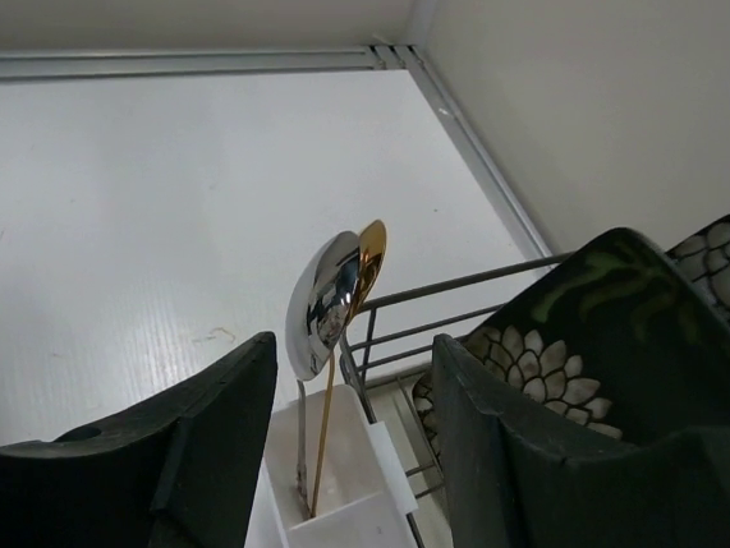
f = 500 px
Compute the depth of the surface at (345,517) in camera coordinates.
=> 22.7 cm
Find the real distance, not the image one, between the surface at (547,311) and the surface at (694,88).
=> 25.7 cm
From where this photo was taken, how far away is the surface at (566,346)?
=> 25.8 cm
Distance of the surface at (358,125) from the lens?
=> 56.4 cm
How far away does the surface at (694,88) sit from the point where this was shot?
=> 37.9 cm
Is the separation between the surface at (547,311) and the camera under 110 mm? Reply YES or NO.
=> NO
